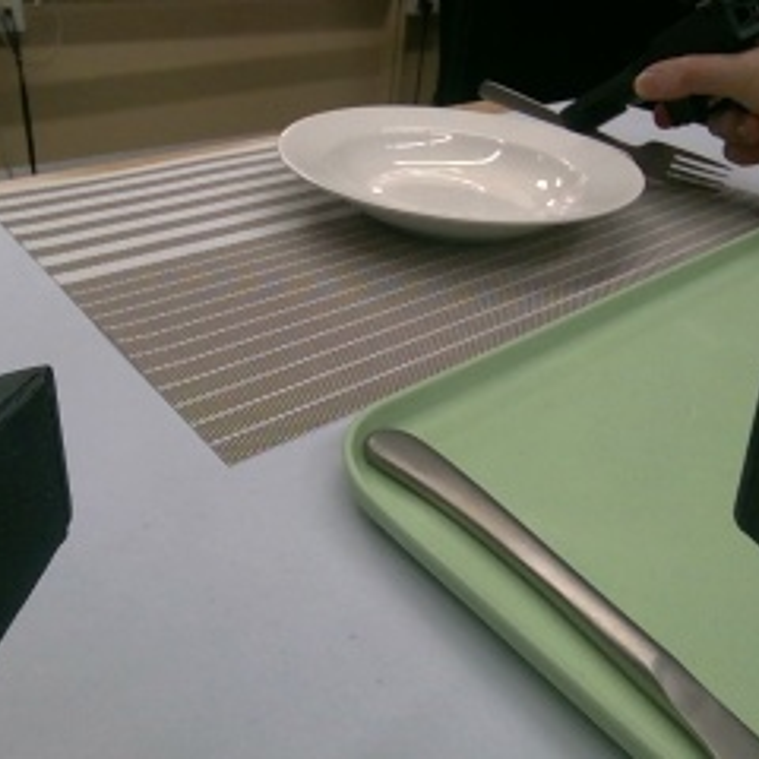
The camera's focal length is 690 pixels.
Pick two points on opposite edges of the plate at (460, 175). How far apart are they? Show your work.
Physical span ≈ 20.1 cm
Edge pixels: (295, 173), (640, 173)
Span in pixels = 640 − 295 = 345 px
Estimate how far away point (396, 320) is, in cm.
31.2
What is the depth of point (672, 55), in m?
0.423
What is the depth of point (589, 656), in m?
0.170
